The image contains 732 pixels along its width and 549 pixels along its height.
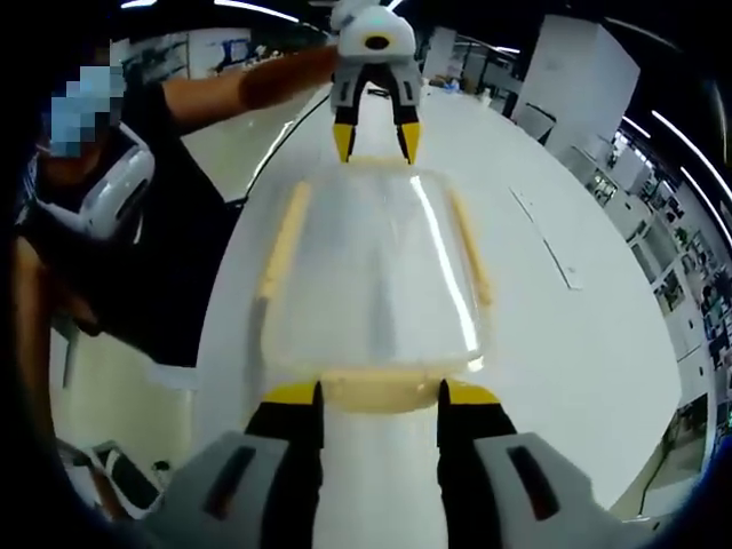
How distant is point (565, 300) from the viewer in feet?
1.073

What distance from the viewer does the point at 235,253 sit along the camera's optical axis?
0.300 meters

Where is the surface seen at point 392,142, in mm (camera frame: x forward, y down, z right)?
(564, -356, 40)

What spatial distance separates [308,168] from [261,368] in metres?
0.387

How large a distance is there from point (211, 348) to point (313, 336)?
0.137 m

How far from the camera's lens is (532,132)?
4.106 feet

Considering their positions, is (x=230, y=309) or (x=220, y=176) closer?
(x=230, y=309)

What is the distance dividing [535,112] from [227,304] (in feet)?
7.302

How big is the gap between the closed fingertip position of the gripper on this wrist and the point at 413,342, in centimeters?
9.0

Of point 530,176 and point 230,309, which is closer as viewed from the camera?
point 230,309

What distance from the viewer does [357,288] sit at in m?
0.235

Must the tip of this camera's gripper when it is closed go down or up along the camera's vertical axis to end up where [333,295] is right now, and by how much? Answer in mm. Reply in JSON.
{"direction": "up", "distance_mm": 38}

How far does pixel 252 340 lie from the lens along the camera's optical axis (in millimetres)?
236

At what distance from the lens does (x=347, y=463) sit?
0.176 metres

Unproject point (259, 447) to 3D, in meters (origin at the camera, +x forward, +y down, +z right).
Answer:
(0.050, 0.049, -0.034)

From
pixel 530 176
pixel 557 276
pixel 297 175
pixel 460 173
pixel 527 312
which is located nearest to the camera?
pixel 527 312

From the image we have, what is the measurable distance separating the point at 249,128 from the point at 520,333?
148.11 inches

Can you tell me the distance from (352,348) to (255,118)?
4212 millimetres

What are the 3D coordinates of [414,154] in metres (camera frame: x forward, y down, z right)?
(0.227, -0.128, 0.039)

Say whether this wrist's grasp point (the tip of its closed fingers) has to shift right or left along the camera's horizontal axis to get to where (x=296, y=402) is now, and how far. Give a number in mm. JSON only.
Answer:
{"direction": "left", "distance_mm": 43}

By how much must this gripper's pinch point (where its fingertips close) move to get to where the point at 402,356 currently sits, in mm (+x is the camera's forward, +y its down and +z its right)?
(80, 15, 11)

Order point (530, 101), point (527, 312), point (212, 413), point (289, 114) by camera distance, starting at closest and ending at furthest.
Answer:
1. point (212, 413)
2. point (527, 312)
3. point (530, 101)
4. point (289, 114)

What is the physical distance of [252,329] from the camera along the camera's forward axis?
24.3 centimetres

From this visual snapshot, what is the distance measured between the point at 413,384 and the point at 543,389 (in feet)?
0.816

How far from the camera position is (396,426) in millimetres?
203

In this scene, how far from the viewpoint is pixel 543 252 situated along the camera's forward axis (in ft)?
1.282
